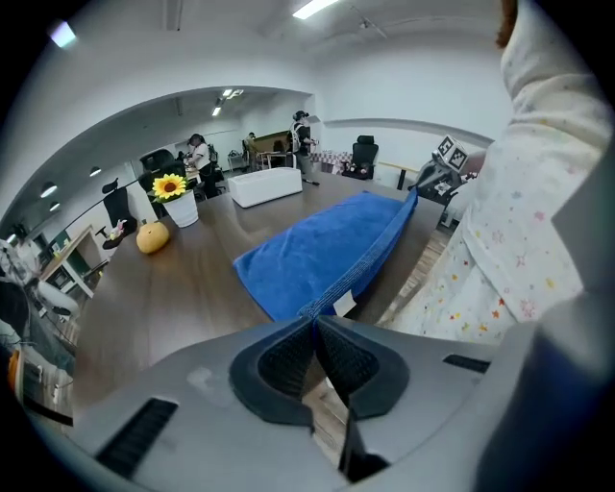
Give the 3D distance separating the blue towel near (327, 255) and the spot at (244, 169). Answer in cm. 623 cm
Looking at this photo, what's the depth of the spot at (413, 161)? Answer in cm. 192 cm
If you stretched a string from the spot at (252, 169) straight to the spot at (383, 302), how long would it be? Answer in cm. 588 cm
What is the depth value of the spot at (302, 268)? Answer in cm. 24 cm
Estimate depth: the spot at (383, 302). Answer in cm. 19 cm
